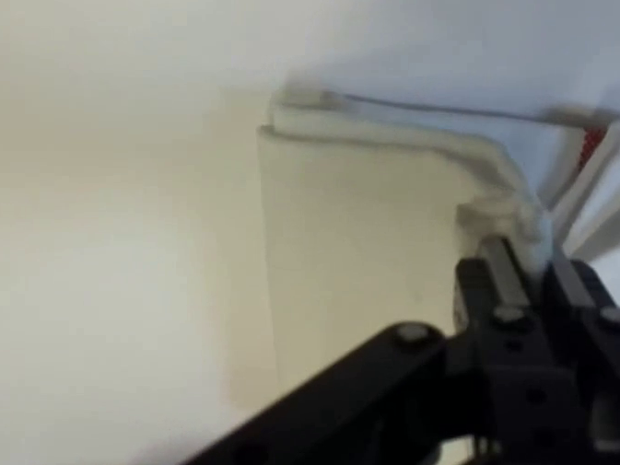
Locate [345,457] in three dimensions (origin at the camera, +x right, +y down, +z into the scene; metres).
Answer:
(0.005, 0.033, 0.100)

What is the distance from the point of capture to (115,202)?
30.0 centimetres

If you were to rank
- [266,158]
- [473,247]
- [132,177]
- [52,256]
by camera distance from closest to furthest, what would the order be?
[473,247] → [266,158] → [132,177] → [52,256]

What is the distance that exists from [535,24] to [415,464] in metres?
0.160

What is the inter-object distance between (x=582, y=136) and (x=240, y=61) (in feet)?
0.419

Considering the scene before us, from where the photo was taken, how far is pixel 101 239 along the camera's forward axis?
31.3 centimetres

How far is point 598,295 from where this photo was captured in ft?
0.448

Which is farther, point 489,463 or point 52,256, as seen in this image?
point 52,256

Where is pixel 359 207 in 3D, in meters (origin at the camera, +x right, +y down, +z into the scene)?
(0.019, -0.009, 0.255)

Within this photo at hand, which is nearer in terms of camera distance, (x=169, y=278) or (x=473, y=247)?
(x=473, y=247)

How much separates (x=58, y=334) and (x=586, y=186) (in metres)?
0.259

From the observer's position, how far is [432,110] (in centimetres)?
24.3

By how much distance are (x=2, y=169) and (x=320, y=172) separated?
0.145m

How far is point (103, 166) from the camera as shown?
0.292 meters

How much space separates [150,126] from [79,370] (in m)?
0.149

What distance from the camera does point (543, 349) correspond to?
11.5cm

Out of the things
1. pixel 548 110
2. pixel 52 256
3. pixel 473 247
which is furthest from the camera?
pixel 52 256

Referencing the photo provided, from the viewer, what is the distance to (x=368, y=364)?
0.372 ft

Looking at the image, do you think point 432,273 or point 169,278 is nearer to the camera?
point 432,273

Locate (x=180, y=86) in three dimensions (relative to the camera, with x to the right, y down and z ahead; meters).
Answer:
(-0.049, -0.056, 0.265)

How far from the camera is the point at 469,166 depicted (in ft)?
0.770

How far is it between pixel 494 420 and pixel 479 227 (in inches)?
3.31

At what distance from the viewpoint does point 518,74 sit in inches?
9.05
